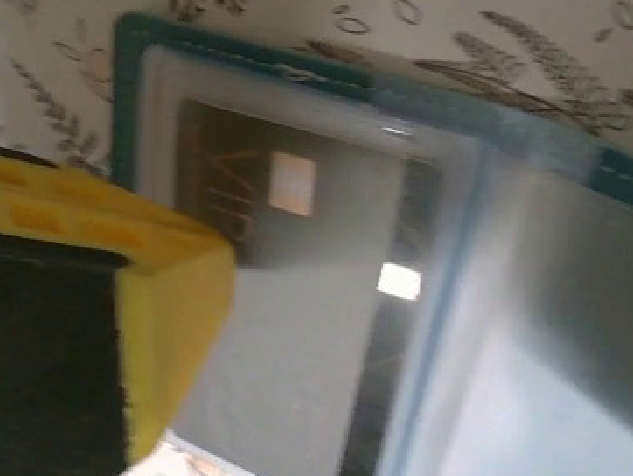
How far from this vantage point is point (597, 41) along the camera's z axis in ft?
0.356

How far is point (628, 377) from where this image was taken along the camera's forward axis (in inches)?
4.77

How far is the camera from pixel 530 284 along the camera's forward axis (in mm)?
124

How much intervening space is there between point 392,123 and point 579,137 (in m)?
0.032

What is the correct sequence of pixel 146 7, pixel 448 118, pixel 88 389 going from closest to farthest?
1. pixel 88 389
2. pixel 448 118
3. pixel 146 7

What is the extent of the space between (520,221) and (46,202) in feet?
0.261

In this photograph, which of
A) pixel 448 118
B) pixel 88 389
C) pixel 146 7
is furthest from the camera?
pixel 146 7

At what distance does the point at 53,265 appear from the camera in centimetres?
8.5

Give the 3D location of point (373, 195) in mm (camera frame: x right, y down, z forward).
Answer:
(11, -8, 129)

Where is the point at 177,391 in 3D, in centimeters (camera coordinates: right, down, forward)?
(-2.3, 2.5, 11.1)

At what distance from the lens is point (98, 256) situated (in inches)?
3.61

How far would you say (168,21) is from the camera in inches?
5.60

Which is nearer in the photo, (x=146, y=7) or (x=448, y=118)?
(x=448, y=118)

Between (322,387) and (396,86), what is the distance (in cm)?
6.4

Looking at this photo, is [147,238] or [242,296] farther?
[242,296]

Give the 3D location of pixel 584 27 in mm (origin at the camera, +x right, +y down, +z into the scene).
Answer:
(42, -32, 109)

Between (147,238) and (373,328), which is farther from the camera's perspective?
(373,328)

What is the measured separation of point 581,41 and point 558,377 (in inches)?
2.32

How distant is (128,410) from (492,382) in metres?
0.070

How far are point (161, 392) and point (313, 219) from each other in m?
0.048

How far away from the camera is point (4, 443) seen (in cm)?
9.0

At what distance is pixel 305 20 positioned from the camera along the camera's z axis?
129 mm

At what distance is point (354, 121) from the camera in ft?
0.420
